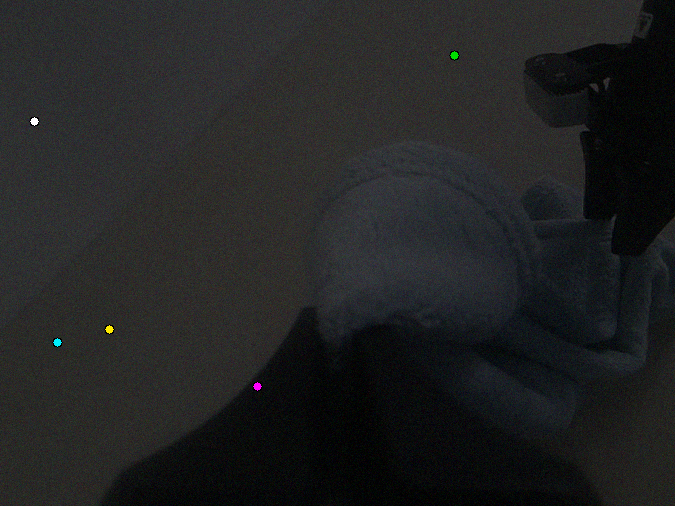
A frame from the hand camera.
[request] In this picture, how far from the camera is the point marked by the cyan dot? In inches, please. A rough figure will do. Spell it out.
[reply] twenty-three inches
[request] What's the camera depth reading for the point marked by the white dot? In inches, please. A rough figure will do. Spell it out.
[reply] twenty-one inches
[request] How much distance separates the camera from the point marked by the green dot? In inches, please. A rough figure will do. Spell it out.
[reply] twenty-six inches
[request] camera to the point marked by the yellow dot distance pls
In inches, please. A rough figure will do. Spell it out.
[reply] twenty-three inches
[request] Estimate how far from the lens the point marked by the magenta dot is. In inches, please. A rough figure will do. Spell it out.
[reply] three inches
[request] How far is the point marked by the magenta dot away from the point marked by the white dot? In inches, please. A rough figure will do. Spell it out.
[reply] twenty-two inches
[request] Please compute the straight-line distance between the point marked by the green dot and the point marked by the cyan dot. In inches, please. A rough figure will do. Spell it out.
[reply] twenty-three inches
